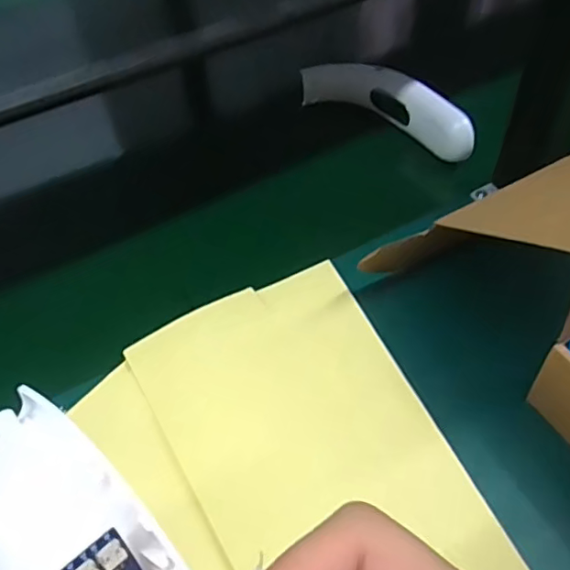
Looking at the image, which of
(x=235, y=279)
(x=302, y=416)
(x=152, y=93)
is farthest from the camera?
(x=152, y=93)

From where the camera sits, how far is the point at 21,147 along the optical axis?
55.13 inches

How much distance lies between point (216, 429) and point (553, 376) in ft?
0.701

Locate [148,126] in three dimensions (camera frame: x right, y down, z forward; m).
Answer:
(-0.340, -0.397, 1.367)

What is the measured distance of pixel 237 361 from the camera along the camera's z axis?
396 millimetres

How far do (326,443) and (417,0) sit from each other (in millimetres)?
684

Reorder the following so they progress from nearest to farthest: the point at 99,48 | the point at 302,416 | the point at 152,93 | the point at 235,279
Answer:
the point at 302,416, the point at 235,279, the point at 99,48, the point at 152,93

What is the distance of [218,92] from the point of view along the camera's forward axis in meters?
1.347

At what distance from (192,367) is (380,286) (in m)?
0.157

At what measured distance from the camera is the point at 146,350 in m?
0.402

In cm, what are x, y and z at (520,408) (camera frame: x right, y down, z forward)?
(15.6, 8.1, 36.1)

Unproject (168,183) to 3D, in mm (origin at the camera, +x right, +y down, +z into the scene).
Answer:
(-313, -272, 1469)

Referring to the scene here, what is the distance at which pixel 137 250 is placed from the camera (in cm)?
50.3

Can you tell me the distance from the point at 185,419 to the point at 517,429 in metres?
0.219

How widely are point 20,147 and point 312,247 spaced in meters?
1.187

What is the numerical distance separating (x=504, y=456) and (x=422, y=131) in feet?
1.059

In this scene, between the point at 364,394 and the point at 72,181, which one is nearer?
the point at 364,394

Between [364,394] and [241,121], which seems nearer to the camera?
[364,394]

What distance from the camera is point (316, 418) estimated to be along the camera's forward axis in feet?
1.205

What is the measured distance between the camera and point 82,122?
4.328 feet

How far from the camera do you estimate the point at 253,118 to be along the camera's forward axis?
4.613ft

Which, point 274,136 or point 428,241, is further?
point 274,136

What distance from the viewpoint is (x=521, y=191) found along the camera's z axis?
376 millimetres
